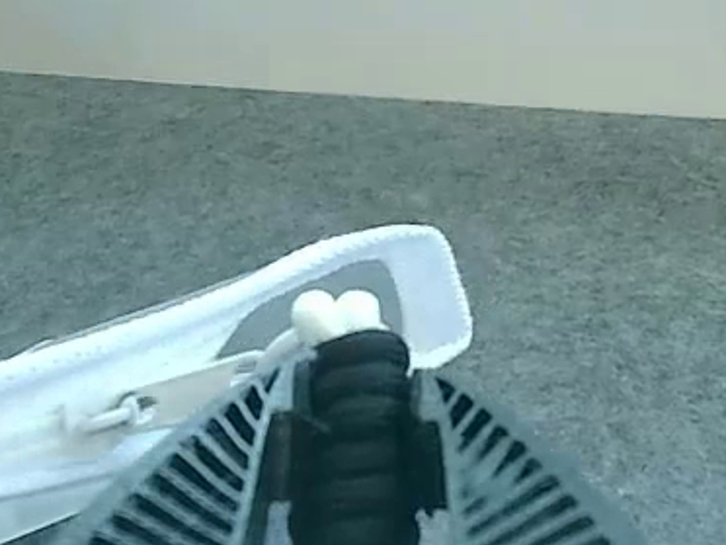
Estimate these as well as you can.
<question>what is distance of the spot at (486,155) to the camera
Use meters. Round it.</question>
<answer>It's about 0.44 meters away.</answer>
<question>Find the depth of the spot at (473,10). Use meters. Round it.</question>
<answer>0.44 meters.</answer>
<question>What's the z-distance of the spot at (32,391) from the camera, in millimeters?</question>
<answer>Approximately 164 millimeters.</answer>
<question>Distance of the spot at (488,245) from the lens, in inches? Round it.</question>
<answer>I'd estimate 15 inches.</answer>
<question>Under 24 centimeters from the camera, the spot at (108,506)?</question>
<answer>yes</answer>
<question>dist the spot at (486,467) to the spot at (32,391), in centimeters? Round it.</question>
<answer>Around 9 centimeters, point to point.</answer>
